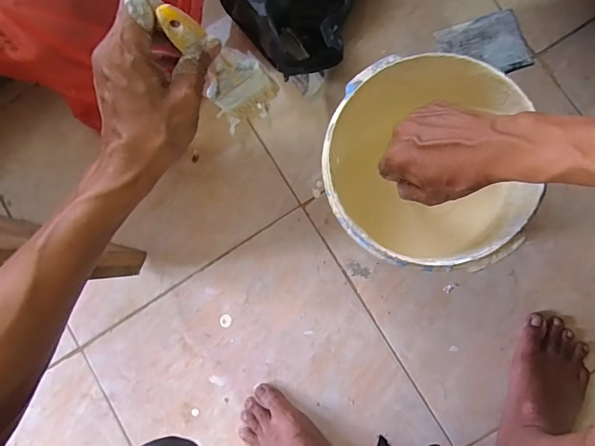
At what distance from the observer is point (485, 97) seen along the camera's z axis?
423mm

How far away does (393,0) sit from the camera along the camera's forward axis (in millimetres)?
598

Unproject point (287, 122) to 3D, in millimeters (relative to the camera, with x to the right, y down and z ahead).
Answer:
(-14, -151, 613)

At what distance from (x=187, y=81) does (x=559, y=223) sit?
1.647ft

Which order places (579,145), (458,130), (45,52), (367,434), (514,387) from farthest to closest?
(367,434) > (514,387) > (45,52) > (458,130) > (579,145)

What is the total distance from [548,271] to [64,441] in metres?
0.734

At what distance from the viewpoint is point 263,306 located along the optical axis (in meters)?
0.593

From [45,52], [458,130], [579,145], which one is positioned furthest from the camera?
[45,52]

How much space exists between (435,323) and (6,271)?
1.570 ft

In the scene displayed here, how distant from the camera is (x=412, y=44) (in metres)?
0.587

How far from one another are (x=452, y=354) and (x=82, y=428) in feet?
1.790

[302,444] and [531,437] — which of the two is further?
[302,444]

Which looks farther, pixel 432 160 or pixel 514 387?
pixel 514 387

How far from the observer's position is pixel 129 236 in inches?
24.85

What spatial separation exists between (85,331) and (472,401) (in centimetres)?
56.2

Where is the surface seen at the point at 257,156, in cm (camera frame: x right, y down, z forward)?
(-5.9, -10.0, 61.3)

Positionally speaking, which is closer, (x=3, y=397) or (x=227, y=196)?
(x=3, y=397)

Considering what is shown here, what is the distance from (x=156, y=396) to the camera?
1.981ft

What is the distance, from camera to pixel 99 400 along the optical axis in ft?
2.019

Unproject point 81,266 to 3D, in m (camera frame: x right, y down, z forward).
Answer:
(-0.152, 0.031, 0.297)

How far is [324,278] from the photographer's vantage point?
1.910ft

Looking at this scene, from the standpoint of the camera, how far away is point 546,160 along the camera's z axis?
10.94 inches

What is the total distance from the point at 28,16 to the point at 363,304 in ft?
1.627
